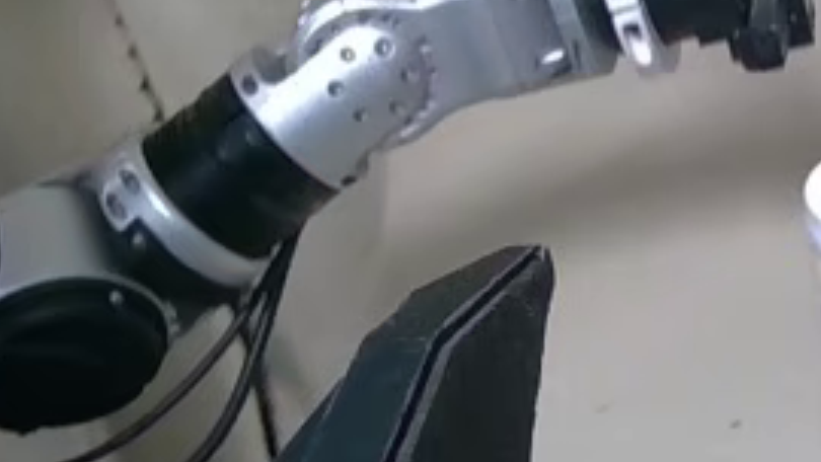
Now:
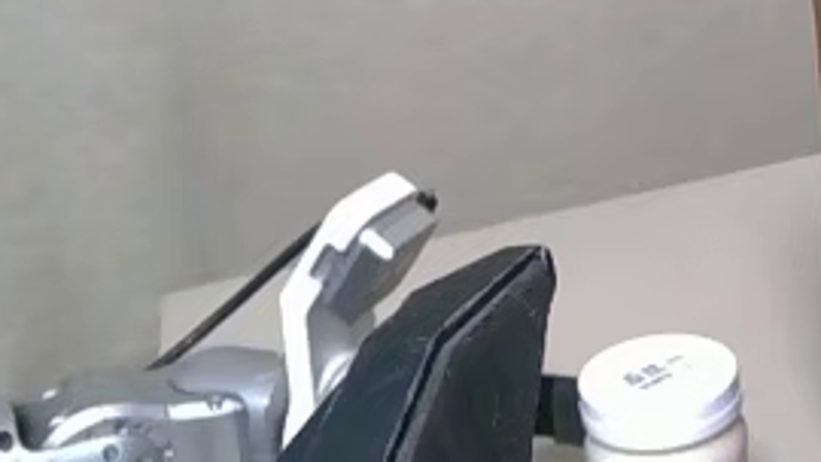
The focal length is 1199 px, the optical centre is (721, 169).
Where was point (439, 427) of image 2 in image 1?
on the gripper
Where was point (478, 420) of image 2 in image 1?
on the gripper
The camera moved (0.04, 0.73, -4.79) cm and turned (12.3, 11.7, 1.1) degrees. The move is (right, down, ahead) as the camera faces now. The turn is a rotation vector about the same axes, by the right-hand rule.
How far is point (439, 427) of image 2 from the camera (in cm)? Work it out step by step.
In image 1: it moves with the camera, so can't triangulate
Depth by eye ≈ 8.1 cm
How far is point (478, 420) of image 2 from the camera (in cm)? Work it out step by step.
In image 1: it moves with the camera, so can't triangulate
Depth by eye ≈ 8.9 cm
